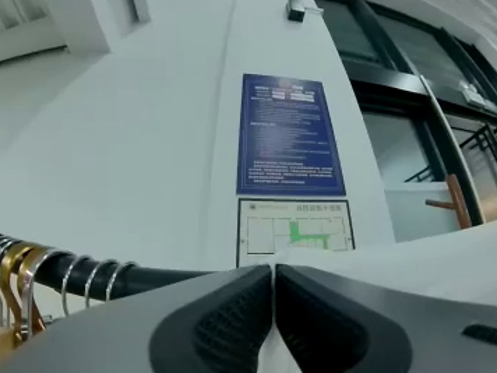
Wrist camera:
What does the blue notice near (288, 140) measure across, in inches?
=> Around 11.5 in, I'd say.
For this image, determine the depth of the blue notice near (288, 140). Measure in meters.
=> Estimated at 0.621 m.
